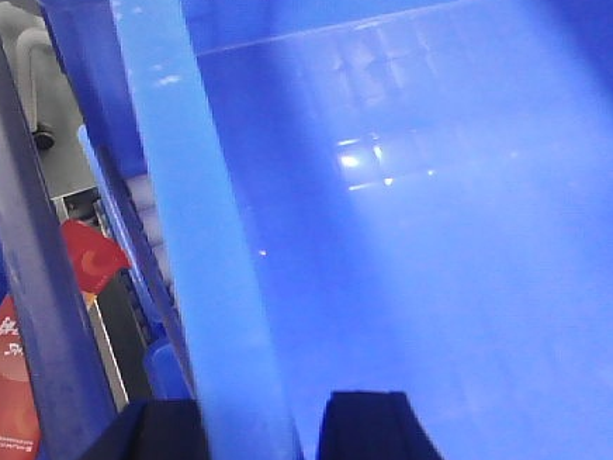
Let me know the depth of the spot at <537, 142>.
~33.6 centimetres
Find the distance between the blue bin at <454, 215> and the camera.
~31.9 centimetres
depth of the spot at <371, 78>
~34.9 centimetres
From this vantage point, how far off is the spot at <349, 179>?
~32.7 centimetres
Can you measure the spot at <537, 142> to the blue bin at <454, 215>?
~5.6 centimetres
How far from the camera would you say the spot at <229, 90> is?
~33.5 centimetres
Find the depth of the spot at <80, 365>.
~38.6 centimetres
Does the gap between the lens and the spot at <281, 7> exceed 24 centimetres? (Y/N)
Y
